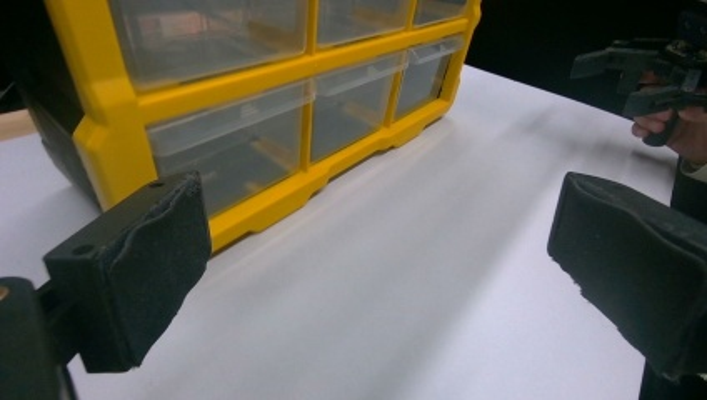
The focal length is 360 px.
the spot at <19, 212> z-depth: 0.262 metres.
the case @ <275, 100> z-depth: 0.226 metres.
proximity winner the spot at <122, 334> vs the spot at <566, 115>: The spot at <122, 334>.
the spot at <74, 340> camera depth: 0.060 metres.
